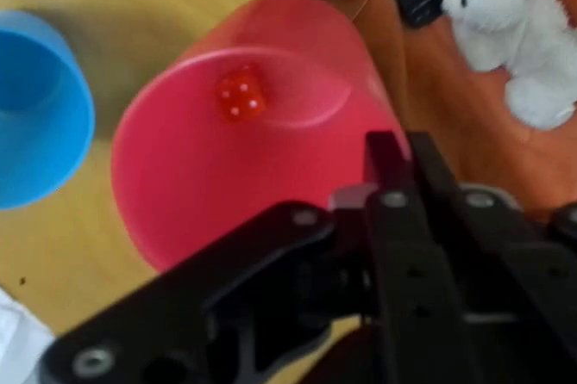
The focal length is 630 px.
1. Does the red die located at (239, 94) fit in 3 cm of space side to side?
yes
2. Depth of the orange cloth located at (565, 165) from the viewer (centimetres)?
approximately 68.9 cm
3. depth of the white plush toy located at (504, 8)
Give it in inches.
approximately 21.6 in
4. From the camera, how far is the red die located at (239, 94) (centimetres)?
approximately 23.1 cm
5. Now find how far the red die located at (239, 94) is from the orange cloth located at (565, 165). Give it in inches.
approximately 22.3 in
